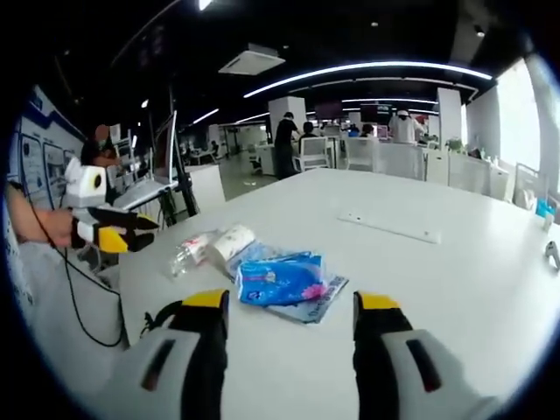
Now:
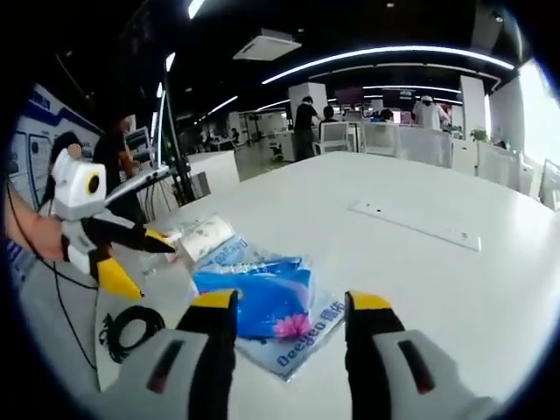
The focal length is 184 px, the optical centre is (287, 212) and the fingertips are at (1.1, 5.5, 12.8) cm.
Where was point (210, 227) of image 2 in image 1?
[236, 233]
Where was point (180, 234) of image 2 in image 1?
[207, 241]
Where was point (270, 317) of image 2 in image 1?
[298, 288]
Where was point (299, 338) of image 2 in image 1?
[319, 298]
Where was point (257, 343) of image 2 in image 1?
[292, 306]
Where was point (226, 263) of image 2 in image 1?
[251, 260]
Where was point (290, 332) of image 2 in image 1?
[313, 295]
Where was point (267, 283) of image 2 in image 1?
[291, 266]
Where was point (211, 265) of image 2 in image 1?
[243, 261]
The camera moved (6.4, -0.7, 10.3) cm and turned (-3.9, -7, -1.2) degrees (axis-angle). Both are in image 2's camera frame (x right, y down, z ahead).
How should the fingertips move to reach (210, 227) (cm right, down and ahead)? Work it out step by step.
Match in image 1: (236, 233)
Lens distortion: too large to triangulate
Depth ~ 27.4 cm
Right of the camera ~ -12.2 cm
Down from the camera ~ 2.4 cm
Offset = (right, down, depth) - fingertips = (-12.2, 2.4, 27.4) - (1.1, 5.5, 12.8) = (-13.3, -3.1, 14.6) cm
Between the fingers? no
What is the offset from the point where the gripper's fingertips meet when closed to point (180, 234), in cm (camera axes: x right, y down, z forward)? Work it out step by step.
Match in image 1: (207, 241)
Lens distortion: too large to triangulate
Depth ~ 29.2 cm
Right of the camera ~ -19.4 cm
Down from the camera ~ 4.0 cm
Offset = (right, down, depth) - fingertips = (-19.4, 4.0, 29.2) - (1.1, 5.5, 12.8) = (-20.5, -1.5, 16.4) cm
Between the fingers? no
